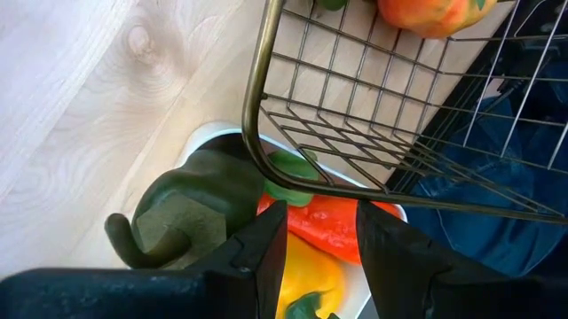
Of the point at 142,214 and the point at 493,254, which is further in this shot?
the point at 493,254

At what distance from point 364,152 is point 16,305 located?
0.767 feet

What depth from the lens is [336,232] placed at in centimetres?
16.7

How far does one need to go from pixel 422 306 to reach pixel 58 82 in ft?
0.669

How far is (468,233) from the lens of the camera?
382mm

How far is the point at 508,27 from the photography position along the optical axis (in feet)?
0.826

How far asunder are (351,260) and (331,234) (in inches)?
0.84

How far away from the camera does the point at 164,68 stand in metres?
0.178

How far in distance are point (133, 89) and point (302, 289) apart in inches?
6.21

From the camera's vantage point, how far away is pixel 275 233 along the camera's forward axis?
0.256ft

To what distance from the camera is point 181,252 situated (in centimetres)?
7.9

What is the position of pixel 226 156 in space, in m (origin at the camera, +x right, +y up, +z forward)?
(-0.023, 0.002, 0.111)

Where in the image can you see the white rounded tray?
(208,136)

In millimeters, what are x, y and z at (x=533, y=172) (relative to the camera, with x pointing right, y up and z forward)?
(348, -14, 399)

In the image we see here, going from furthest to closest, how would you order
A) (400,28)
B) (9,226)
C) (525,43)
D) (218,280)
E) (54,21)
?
(525,43) > (400,28) > (9,226) > (54,21) > (218,280)

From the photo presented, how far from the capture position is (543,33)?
25.1cm

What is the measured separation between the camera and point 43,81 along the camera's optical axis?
6.30 inches

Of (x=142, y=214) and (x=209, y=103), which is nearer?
(x=142, y=214)
